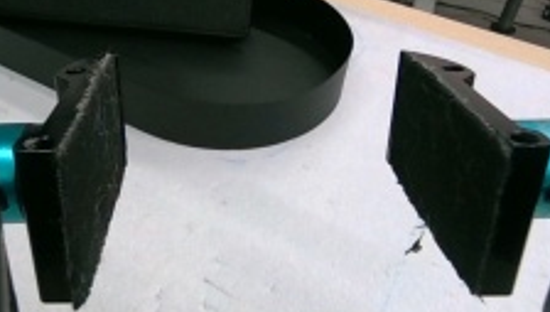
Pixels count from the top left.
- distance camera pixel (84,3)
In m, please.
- Estimated at 0.329 m.
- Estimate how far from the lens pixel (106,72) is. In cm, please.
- Looks like 9.9 cm.
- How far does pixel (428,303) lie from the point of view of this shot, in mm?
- 222 mm.
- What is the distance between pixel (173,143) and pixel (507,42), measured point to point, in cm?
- About 27.0 cm, straight-line.
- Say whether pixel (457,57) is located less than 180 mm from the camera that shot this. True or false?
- false
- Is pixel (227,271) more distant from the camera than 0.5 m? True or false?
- false
